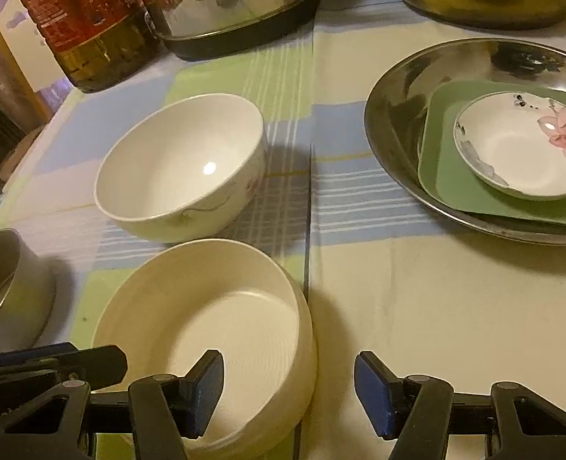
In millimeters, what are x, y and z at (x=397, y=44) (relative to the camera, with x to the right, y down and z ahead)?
(116, -192, 378)

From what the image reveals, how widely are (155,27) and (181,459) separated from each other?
54.6 centimetres

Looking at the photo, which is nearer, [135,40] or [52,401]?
[52,401]

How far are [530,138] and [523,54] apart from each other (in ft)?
0.282

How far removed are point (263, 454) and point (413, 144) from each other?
0.693ft

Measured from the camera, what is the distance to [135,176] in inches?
11.46

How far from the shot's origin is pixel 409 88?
284 mm

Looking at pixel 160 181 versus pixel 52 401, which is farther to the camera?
pixel 160 181

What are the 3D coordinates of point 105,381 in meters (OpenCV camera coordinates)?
(-0.080, 0.067, 0.162)

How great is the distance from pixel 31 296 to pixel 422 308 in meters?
0.276

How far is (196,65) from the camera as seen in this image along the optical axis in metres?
0.479

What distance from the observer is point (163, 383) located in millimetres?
95

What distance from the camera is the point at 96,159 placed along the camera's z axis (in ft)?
1.333

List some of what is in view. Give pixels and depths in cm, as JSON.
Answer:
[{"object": "green square plate", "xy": [535, 213], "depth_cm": 20.7}, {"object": "steel plate", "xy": [480, 66], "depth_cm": 28.6}, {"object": "white porcelain bowl", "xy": [180, 164], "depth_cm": 30.2}, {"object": "small floral dish", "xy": [529, 145], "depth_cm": 24.4}, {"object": "cream flat-bottomed bowl", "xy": [235, 316], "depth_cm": 23.4}]

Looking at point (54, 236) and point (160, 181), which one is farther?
point (54, 236)

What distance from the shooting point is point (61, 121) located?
1.677ft

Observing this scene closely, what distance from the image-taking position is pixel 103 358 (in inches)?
6.43

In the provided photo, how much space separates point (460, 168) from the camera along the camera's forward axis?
0.251 metres
